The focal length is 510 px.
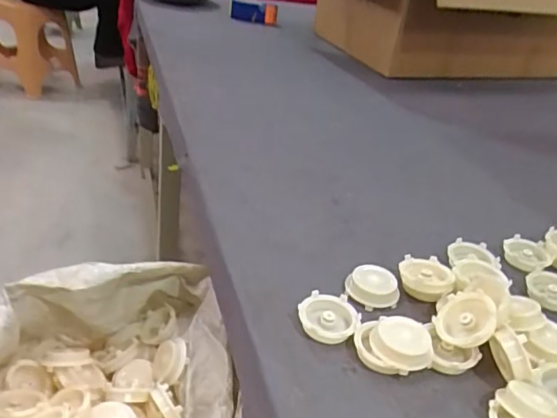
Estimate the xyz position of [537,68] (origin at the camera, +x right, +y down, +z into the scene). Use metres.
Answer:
(0.782, -0.425, 1.549)

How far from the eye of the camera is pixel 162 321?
0.715m

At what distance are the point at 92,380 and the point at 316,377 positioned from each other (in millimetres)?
303

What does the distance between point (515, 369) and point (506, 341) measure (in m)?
0.026

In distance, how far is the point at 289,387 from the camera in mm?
436

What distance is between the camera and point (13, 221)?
5.792 ft

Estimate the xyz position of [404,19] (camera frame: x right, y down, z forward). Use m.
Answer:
(0.289, -0.436, 1.181)

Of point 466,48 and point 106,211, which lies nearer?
point 466,48

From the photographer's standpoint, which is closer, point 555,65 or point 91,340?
point 91,340

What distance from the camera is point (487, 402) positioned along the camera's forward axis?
0.439 m

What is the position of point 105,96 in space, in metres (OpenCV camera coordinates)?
(-0.909, -0.591, 2.694)

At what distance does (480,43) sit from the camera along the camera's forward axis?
51.63 inches

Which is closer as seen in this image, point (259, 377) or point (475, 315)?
point (259, 377)

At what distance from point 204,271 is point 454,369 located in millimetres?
343

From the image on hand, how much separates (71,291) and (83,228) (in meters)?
1.298

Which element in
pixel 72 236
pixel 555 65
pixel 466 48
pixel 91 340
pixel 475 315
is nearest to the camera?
pixel 475 315

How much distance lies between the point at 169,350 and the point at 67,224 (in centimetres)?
133.6

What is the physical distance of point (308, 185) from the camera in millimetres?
1077

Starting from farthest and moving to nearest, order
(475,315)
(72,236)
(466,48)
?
(72,236)
(466,48)
(475,315)

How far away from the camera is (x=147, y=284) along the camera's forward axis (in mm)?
675

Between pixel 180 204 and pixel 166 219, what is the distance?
9.1 cm

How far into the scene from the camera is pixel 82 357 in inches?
23.93

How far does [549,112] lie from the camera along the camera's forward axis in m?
1.365
